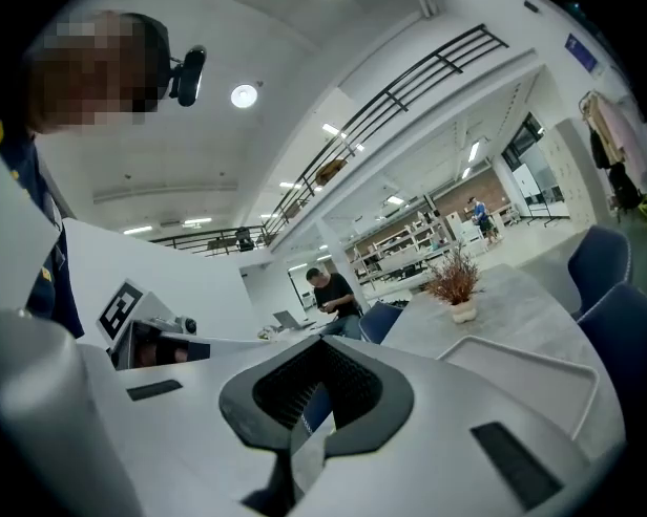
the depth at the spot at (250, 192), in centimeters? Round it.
Around 543 centimeters
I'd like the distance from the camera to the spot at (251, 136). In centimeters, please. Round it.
Around 397 centimeters
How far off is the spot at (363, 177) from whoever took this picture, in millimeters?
Around 2586 millimeters
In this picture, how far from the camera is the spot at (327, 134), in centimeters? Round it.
Around 461 centimeters
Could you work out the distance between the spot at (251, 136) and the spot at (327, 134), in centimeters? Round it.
Around 246 centimeters
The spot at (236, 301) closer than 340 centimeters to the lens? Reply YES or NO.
YES
